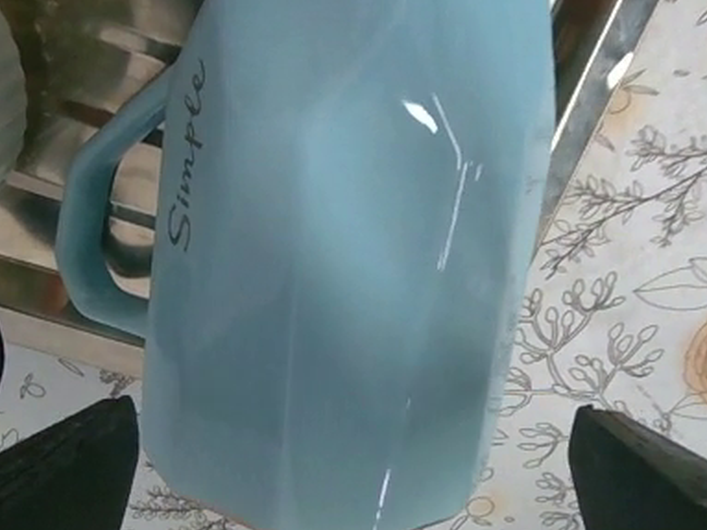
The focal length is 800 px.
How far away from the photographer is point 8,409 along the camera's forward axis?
0.242 metres

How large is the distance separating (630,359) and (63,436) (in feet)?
0.572

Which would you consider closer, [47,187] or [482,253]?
[482,253]

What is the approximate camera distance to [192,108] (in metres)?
0.141

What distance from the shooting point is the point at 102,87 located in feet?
0.664

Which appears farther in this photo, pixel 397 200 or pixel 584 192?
pixel 584 192

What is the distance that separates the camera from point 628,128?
209 millimetres

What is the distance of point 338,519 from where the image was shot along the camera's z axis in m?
0.150

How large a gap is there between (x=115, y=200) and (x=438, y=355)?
110mm

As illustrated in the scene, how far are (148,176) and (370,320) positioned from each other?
98 mm

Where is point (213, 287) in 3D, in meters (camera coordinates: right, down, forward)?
(-0.025, 0.004, 0.140)

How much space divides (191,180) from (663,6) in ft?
0.419

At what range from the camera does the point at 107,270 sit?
217mm

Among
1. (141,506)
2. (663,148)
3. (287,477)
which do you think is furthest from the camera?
(141,506)

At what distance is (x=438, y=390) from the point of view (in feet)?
0.487

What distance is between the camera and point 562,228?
220mm

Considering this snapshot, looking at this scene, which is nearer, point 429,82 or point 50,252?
point 429,82

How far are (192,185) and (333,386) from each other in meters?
0.043

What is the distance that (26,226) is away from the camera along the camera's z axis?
0.712 ft

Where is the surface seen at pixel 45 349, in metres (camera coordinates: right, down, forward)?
(-0.090, 0.025, 0.232)

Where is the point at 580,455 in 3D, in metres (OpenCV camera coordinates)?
(0.043, 0.036, 0.146)

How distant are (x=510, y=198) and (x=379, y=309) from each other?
31 millimetres

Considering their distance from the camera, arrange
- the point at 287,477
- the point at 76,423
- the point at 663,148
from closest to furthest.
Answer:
the point at 76,423 → the point at 287,477 → the point at 663,148
